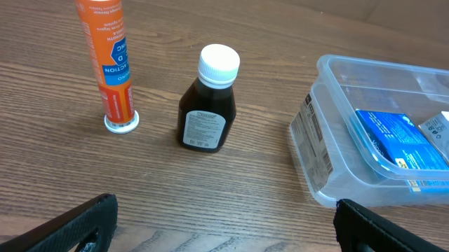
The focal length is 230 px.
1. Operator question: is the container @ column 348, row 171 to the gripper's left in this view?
no
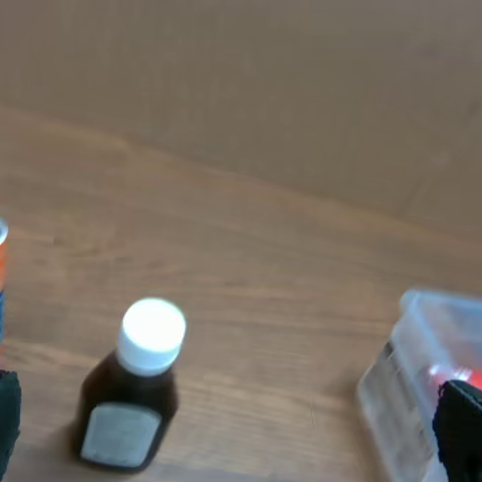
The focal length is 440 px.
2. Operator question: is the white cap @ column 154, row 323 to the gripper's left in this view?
yes
